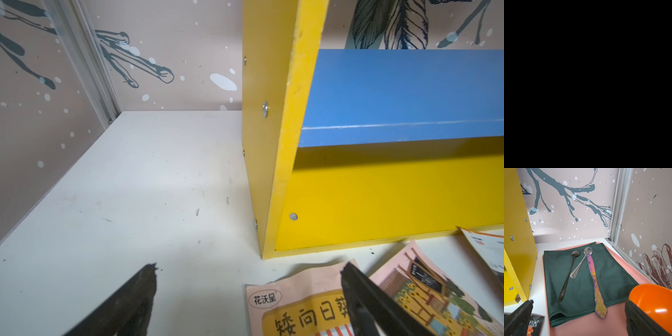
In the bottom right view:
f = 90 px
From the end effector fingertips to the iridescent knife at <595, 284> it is 0.166 m.
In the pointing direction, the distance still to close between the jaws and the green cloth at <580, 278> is 0.148 m.
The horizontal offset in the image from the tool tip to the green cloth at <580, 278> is 0.007 m right.
